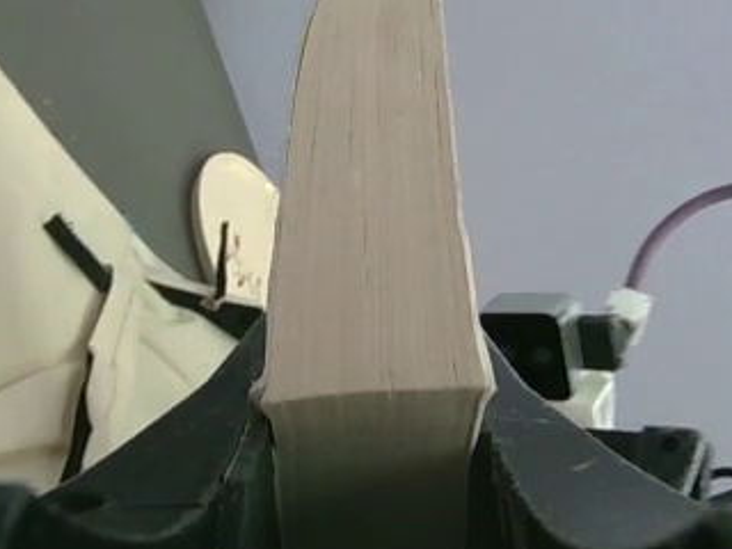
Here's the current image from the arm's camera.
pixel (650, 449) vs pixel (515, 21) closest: pixel (650, 449)
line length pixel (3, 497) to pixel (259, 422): 2.2 inches
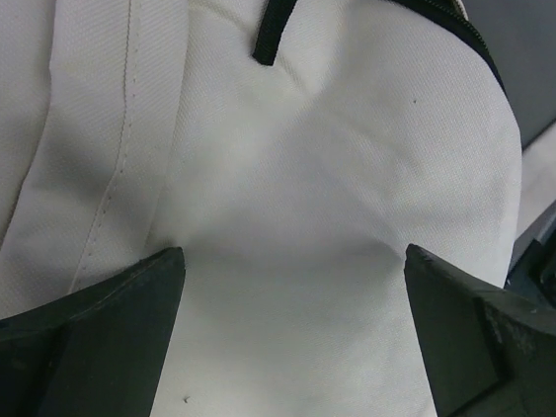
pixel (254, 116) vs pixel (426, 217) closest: pixel (254, 116)
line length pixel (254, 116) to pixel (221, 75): 0.7 inches
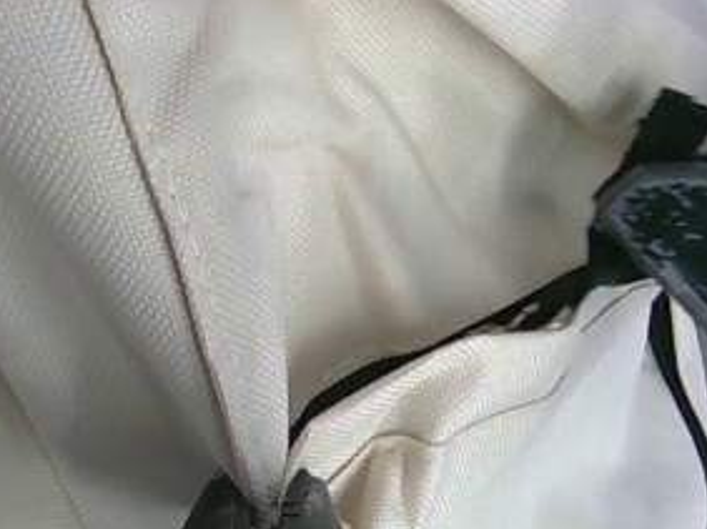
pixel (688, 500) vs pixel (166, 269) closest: pixel (166, 269)
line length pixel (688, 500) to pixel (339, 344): 7.6 inches
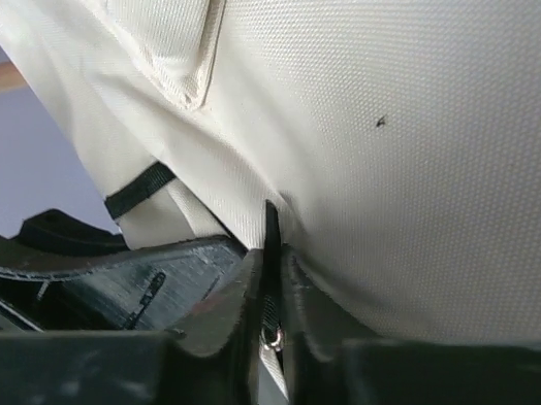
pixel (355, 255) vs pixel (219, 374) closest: pixel (219, 374)
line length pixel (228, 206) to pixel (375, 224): 2.4 inches
